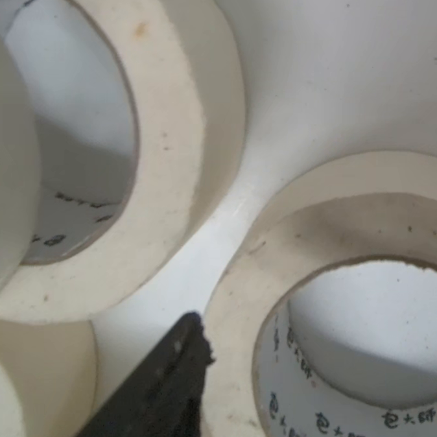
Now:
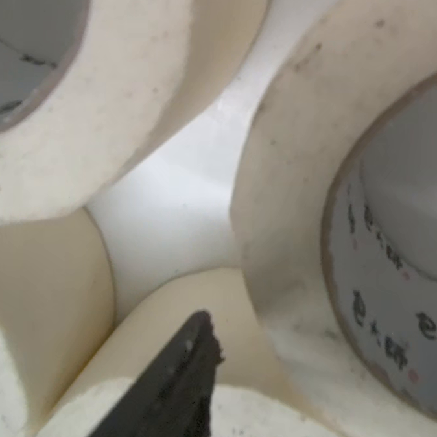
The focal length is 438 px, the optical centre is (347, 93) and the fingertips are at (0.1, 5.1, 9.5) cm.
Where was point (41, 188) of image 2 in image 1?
[77, 300]
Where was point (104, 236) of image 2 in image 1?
[98, 341]
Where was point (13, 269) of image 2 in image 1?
[37, 360]
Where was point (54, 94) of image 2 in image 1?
[99, 240]
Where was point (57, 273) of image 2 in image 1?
[62, 364]
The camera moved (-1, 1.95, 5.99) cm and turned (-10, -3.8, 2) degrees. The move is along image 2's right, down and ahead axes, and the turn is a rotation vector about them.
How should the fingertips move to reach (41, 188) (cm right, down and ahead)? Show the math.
Same point in image 1: (77, 300)
Lens distortion: small
Without the rotation = (77, 300) rotated by (10, 3.8, -2) degrees = (136, 215)
Shift in x = 136 - 41 = 95 px
Pixels from centre = 136 - 347 = -211 px
Depth = (focal length * move right - pixels from centre * move ahead) / shift = (438 * (-1) - (-211) * 5.99) / 95 = (-438 - (-1263.89)) / 95 = 825.89 / 95 = 8.7 cm
Right of the camera ≈ -6.1 cm
Down from the camera ≈ 1.7 cm
From the fingertips = (right, down, depth) - fingertips = (-6.1, 1.7, 8.7) - (0.1, 5.1, 9.5) = (-6.2, -3.4, -0.8) cm
Would the fingertips close on that exact spot? no
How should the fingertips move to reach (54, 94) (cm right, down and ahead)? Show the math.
Same point in image 1: (99, 240)
Lens distortion: small
Without the rotation = (99, 240) rotated by (10, 3.8, -2) degrees = (149, 163)
Shift in x = 149 - 54 = 95 px
Pixels from centre = 149 - 347 = -198 px
Depth = (focal length * move right - pixels from centre * move ahead) / shift = (438 * (-1) - (-198) * 5.99) / 95 = (-438 - (-1186.02)) / 95 = 748.02 / 95 = 7.9 cm
Right of the camera = (x - centre x) * depth / focal length = (54 - 347) * 7.9 / 438 = -5.3 cm
Down from the camera = (y - centre y) * depth / focal length = (94 - 93) * 7.9 / 438 = 0.0 cm
From the fingertips = (right, down, depth) - fingertips = (-5.3, 0.0, 7.9) - (0.1, 5.1, 9.5) = (-5.4, -5.1, -1.6) cm
Would the fingertips close on that exact spot? no
